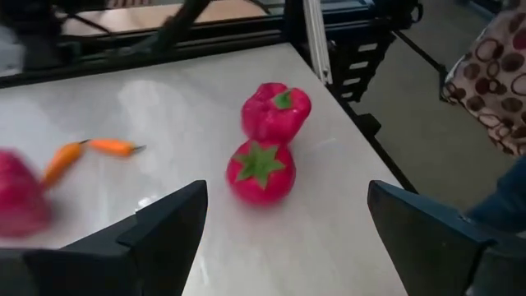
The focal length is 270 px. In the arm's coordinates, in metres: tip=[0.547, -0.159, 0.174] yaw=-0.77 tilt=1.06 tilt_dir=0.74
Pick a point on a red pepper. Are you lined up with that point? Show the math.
Red pepper: at (276, 108)
Where the gripper would land if lowered straight down: (259, 292)
Error right in the picture ≈ 0.009 m
Error up in the picture ≈ 0.154 m
Picture right, in the arm's axes = (cos(yaw), sin(yaw)) = (cos(-0.77), sin(-0.77)) = (0.718, -0.696)
Picture up, in the arm's axes = (-sin(yaw), cos(yaw)) = (0.696, 0.718)
Move = error right × picture right + error up × picture up = 0.009 × (0.718, -0.696) + 0.154 × (0.696, 0.718) = (0.114, 0.104) m
Goal = tip + move = (0.547, -0.159) + (0.114, 0.104) = (0.661, -0.055) m
Distance to move = √(0.114² + 0.104²) = 0.154 m
Lined up (within 0.02 m)? 0.154 ≥ 0.02, so no
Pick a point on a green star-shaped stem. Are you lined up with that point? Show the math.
Green star-shaped stem: at (260, 164)
Where the gripper would land if lowered straight down: (259, 292)
Error right in the picture ≈ -0.006 m
Error up in the picture ≈ 0.089 m
Picture right, in the arm's axes = (cos(yaw), sin(yaw)) = (cos(-0.77), sin(-0.77)) = (0.718, -0.696)
Picture up, in the arm's axes = (-sin(yaw), cos(yaw)) = (0.696, 0.718)
Move = error right × picture right + error up × picture up = -0.006 × (0.718, -0.696) + 0.089 × (0.696, 0.718) = (0.058, 0.068) m
Goal = tip + move = (0.547, -0.159) + (0.058, 0.068) = (0.605, -0.091) m
Distance to move = √(0.058² + 0.068²) = 0.089 m
Lined up (within 0.02 m)? 0.089 ≥ 0.02, so no
